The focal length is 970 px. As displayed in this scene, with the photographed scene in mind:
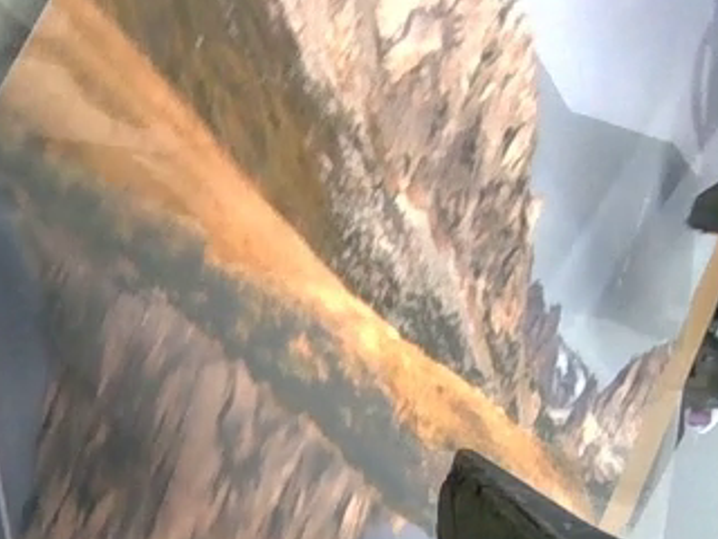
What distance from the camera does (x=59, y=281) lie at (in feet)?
0.524

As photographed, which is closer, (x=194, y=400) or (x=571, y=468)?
(x=194, y=400)

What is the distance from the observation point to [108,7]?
16.0 cm

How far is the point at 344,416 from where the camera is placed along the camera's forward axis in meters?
0.234

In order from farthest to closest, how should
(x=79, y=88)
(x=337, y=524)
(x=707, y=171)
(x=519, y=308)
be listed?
(x=707, y=171)
(x=519, y=308)
(x=337, y=524)
(x=79, y=88)

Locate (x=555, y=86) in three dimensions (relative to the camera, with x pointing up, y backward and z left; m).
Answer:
(0.051, -0.287, -0.054)

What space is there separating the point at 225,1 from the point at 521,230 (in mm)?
133

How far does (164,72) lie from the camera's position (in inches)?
6.76

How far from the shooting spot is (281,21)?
0.194 metres

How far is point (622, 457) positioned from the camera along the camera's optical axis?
14.94 inches

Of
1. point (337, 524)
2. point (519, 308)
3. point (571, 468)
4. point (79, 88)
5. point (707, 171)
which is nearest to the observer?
point (79, 88)

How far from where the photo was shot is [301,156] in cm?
20.6

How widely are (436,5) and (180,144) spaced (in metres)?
0.085

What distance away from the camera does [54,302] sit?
0.160 metres

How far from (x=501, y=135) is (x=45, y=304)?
0.148 metres

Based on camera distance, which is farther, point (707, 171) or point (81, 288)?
point (707, 171)

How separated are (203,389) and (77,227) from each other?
4.7cm

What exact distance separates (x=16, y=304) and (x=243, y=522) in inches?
3.23

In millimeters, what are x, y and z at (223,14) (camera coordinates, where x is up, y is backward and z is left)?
(47, -181, 26)

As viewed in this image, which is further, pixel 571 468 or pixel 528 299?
pixel 571 468

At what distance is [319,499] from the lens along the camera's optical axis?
23.2 cm

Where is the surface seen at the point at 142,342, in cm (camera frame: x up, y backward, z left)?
(-1.4, -17.8, 4.1)

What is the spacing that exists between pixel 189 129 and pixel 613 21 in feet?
0.571
